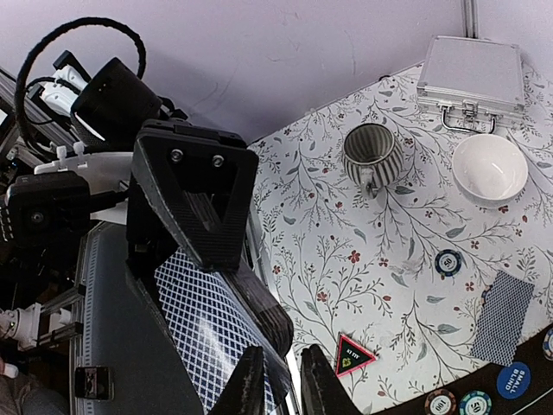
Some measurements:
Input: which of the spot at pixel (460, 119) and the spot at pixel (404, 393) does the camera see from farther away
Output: spot at pixel (460, 119)
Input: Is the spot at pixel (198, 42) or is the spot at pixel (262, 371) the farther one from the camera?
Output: spot at pixel (198, 42)
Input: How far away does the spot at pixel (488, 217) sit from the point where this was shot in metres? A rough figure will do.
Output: 0.36
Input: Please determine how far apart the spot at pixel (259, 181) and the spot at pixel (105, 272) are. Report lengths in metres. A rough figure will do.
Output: 0.48
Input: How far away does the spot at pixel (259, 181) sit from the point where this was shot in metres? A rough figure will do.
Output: 0.59
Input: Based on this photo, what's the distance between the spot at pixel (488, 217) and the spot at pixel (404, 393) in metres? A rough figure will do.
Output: 0.28
